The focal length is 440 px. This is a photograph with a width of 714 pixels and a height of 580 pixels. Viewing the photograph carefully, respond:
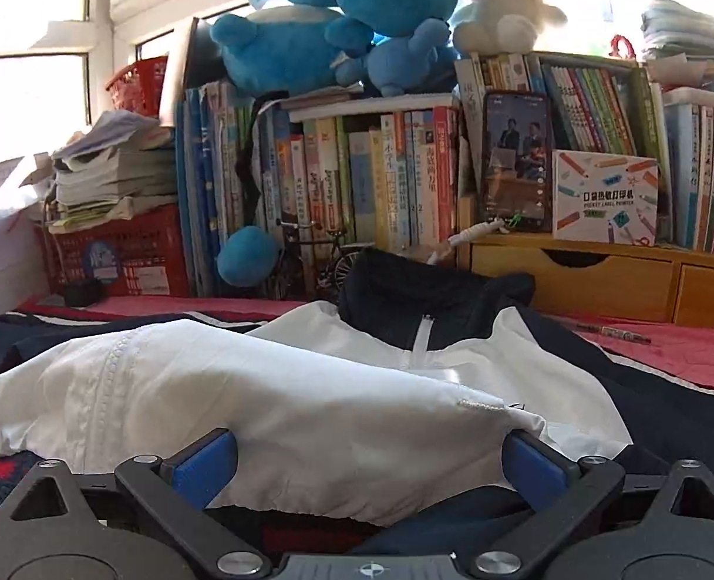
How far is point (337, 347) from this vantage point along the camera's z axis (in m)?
0.379

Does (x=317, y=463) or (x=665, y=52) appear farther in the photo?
(x=665, y=52)

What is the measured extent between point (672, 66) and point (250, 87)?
516 mm

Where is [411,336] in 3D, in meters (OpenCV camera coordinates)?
(0.051, 0.043, 0.412)

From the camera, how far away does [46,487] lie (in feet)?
0.224

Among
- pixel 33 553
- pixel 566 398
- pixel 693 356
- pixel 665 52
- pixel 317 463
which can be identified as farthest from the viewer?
pixel 665 52

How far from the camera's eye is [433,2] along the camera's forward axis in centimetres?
43.3

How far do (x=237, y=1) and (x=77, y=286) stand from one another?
0.566 metres

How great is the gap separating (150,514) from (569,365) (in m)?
0.293

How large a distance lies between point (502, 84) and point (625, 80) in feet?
0.502

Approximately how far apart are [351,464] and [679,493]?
3.88 inches

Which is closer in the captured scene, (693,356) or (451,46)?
(693,356)

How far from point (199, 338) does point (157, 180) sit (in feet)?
1.593

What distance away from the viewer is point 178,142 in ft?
1.713

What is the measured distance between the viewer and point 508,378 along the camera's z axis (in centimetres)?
30.3

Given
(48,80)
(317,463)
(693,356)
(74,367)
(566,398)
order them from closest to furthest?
(317,463) < (74,367) < (566,398) < (693,356) < (48,80)

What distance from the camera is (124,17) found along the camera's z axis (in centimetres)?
72.7

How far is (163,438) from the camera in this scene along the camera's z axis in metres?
0.140

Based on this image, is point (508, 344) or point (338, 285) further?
point (338, 285)

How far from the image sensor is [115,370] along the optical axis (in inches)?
5.90

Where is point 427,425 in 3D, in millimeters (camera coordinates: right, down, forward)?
(22, 42, 130)

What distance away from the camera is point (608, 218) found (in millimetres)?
401

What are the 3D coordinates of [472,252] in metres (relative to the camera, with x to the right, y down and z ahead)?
(0.125, -0.042, 0.467)
